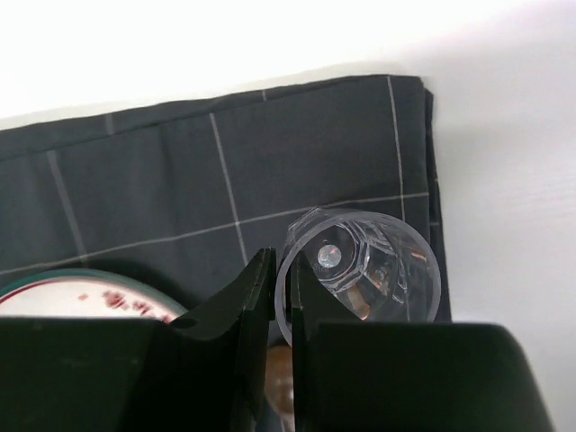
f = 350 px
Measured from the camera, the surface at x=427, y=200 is 19 cm away.
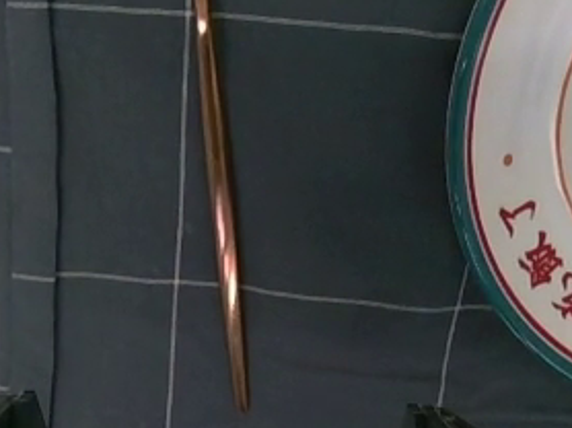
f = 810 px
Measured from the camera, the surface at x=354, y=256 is 28 cm away.
